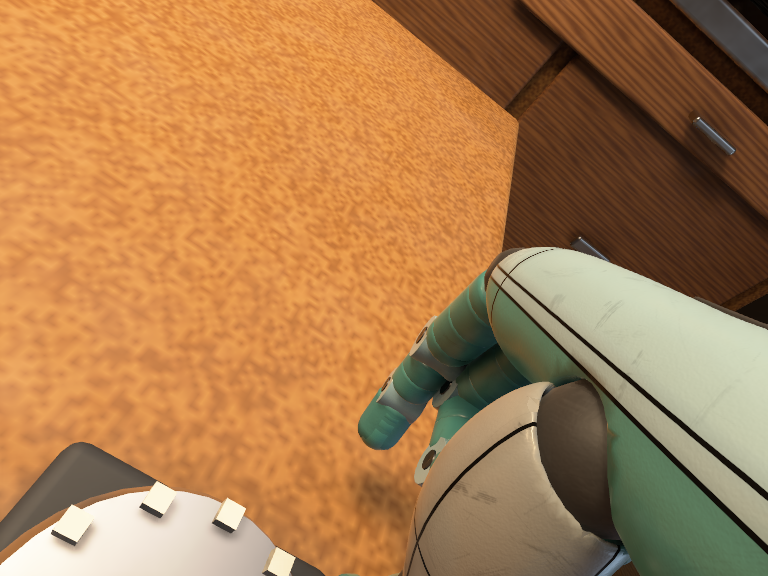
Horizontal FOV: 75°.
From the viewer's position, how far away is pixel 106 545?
121 mm

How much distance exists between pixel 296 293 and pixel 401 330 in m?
0.072

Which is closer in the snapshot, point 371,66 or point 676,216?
point 371,66

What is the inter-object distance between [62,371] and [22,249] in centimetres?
6.0

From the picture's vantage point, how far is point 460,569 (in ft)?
0.293

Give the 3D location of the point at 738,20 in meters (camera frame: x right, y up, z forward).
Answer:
(0.690, 0.520, 0.981)

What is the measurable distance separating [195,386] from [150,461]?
37 millimetres

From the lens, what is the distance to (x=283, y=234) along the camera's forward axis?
0.311 m

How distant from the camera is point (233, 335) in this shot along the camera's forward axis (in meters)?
0.250

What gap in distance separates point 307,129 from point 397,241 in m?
0.115

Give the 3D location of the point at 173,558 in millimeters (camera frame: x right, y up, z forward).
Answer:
(-53, -68, 127)

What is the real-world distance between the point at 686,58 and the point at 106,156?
1154 millimetres

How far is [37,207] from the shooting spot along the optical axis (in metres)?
0.232

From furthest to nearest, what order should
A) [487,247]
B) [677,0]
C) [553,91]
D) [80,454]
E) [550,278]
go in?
1. [553,91]
2. [677,0]
3. [487,247]
4. [80,454]
5. [550,278]

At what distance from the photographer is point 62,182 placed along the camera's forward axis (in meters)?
0.247

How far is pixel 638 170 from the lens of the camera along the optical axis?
1.225 metres

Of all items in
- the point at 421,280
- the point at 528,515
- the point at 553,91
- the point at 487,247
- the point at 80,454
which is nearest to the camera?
the point at 528,515

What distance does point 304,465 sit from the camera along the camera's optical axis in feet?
0.758

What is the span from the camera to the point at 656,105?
1099 mm

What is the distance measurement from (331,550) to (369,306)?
0.143m

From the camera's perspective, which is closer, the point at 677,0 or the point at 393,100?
the point at 393,100

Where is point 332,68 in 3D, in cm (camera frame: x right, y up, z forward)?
(-4.9, 20.7, 47.6)

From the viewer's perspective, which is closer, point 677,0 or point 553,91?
point 677,0
